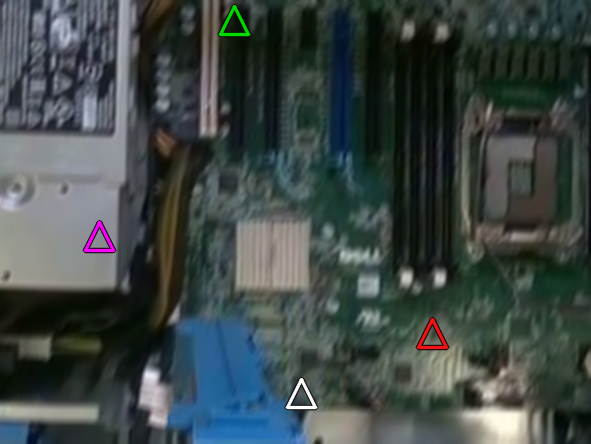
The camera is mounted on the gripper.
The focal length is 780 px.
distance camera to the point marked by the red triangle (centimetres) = 49.5
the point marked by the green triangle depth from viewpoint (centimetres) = 46.8
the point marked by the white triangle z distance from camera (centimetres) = 47.9
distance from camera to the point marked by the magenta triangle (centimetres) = 31.6
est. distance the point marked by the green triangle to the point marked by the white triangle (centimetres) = 23.1
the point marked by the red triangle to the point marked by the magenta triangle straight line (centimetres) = 25.0
